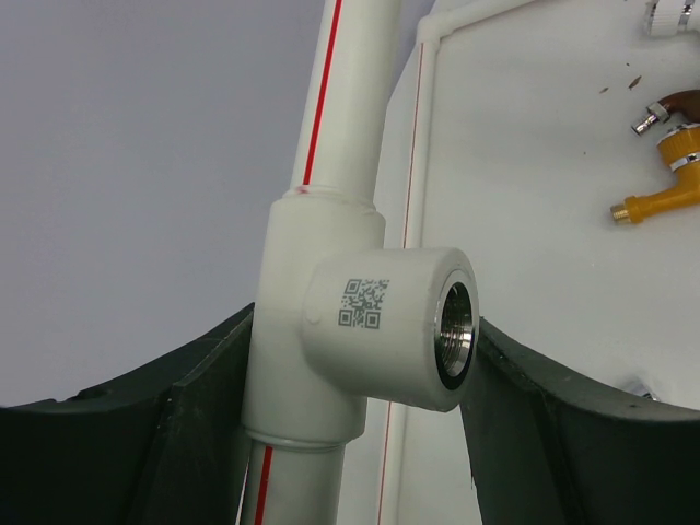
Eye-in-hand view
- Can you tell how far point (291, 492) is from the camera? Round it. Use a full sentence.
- The camera sees point (291, 492) at a depth of 4 in.
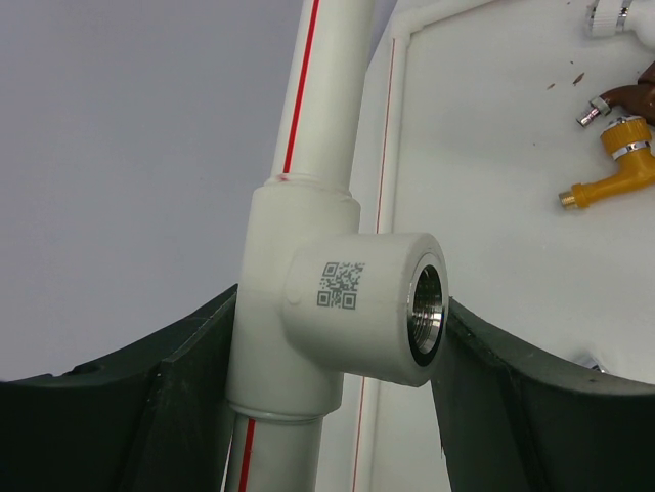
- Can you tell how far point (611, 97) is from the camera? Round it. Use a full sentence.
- The camera sees point (611, 97) at a depth of 16 in.
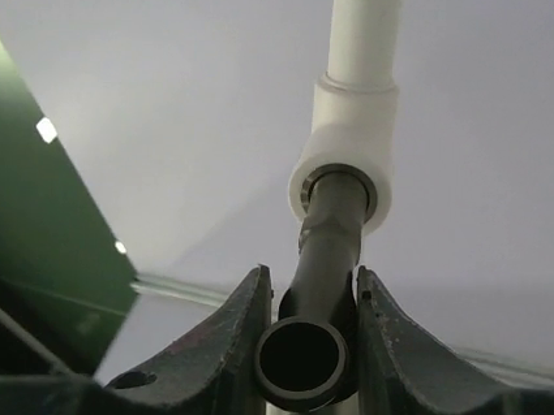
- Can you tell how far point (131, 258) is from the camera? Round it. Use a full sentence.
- The camera sees point (131, 258) at a depth of 43 in.
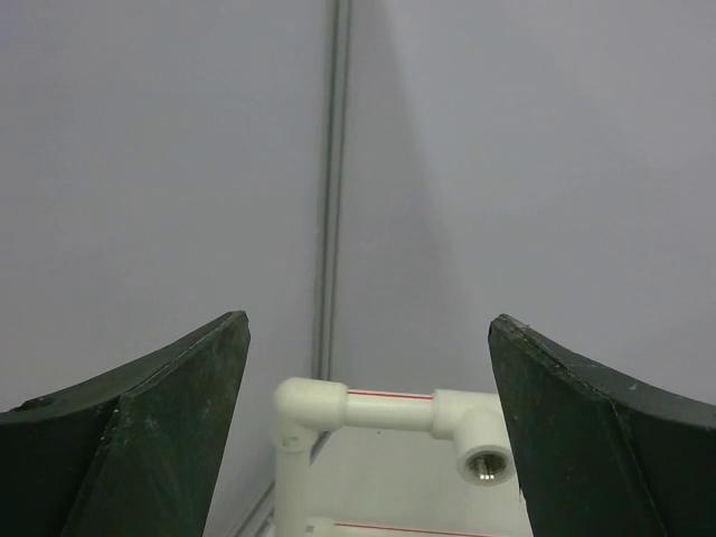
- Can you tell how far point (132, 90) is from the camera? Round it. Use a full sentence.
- The camera sees point (132, 90) at a depth of 13 in.
